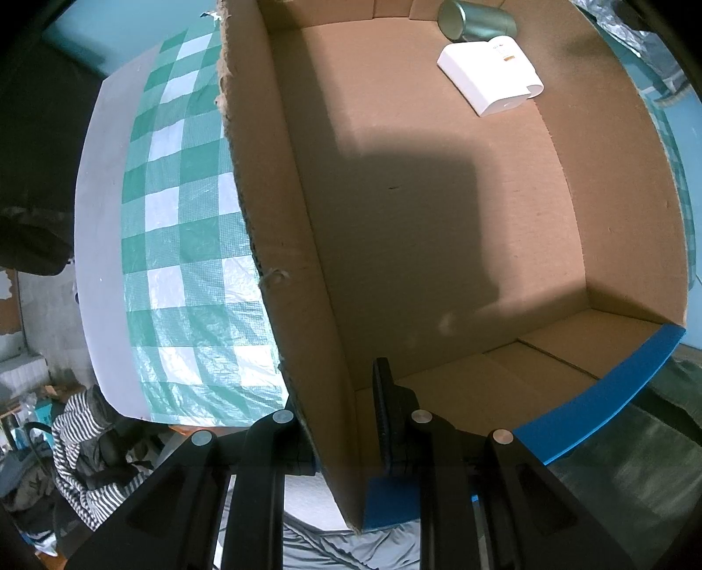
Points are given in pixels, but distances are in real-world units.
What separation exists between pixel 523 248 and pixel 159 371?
378 millimetres

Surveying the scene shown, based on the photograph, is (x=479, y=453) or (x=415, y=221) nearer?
(x=479, y=453)

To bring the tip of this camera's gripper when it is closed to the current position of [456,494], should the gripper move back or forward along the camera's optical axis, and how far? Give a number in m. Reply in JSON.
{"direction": "back", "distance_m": 0.087}

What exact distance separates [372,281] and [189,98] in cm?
27.9

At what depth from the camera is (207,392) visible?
0.24 metres

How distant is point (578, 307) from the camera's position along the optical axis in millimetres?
197

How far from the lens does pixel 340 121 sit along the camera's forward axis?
16.9cm

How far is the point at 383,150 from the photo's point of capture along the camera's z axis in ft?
0.58

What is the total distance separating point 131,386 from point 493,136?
0.47 meters

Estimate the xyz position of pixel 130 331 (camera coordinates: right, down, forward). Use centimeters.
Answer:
(-24.9, 4.1, 22.7)

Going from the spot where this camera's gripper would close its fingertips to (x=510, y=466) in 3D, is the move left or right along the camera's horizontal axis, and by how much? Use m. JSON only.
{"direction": "right", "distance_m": 0.042}

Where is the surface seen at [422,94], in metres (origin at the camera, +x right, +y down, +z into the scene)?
(0.060, -0.167, 0.171)

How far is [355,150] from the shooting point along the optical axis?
0.18m

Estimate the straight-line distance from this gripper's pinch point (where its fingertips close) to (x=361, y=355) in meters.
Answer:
0.07

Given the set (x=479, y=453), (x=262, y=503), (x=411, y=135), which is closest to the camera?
(x=262, y=503)

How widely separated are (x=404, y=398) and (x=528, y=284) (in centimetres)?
17.0

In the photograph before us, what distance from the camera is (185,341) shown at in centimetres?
22.9

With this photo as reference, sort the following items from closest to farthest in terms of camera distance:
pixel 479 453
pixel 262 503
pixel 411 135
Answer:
1. pixel 262 503
2. pixel 479 453
3. pixel 411 135

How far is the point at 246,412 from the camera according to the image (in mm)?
239

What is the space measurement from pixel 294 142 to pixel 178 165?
136mm

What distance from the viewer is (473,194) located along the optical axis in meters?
0.18

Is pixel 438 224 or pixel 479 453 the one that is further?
pixel 438 224

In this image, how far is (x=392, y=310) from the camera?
0.632 feet

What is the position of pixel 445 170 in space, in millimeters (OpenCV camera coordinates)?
(71, -94, 178)

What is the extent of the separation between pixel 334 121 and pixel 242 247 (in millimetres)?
131

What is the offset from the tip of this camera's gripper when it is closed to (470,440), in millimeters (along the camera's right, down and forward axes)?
(37, 10, -63)

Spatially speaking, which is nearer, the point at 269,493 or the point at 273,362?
the point at 269,493
